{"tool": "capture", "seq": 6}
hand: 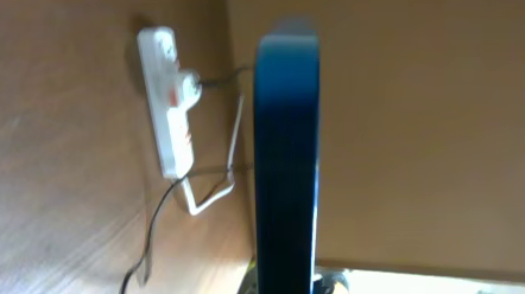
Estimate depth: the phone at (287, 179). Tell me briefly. It's 6.1 centimetres away.
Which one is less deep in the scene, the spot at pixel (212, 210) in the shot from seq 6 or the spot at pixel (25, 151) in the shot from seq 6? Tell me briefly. The closer one is the spot at pixel (25, 151) in the shot from seq 6.
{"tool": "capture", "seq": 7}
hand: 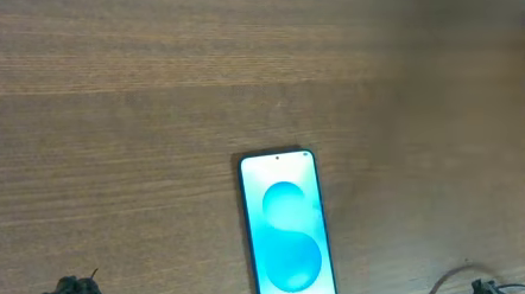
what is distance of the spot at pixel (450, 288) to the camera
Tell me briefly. 40.5 centimetres, roughly.
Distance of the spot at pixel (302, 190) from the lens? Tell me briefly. The camera is 36.6 centimetres from the spot at pixel (302, 190).
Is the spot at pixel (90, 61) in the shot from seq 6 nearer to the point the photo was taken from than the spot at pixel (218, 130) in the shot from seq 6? Yes.
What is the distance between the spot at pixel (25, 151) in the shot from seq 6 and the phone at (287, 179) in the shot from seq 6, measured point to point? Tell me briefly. Straight line: 35.4 centimetres.
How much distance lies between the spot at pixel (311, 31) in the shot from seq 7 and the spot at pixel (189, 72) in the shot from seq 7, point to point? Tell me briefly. My estimate is 13.8 centimetres.
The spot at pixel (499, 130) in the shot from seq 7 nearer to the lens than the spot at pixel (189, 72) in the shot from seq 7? No.
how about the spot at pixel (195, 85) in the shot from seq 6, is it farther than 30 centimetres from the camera Yes.
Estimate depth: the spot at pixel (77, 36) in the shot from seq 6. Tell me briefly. The depth is 41.8 centimetres.
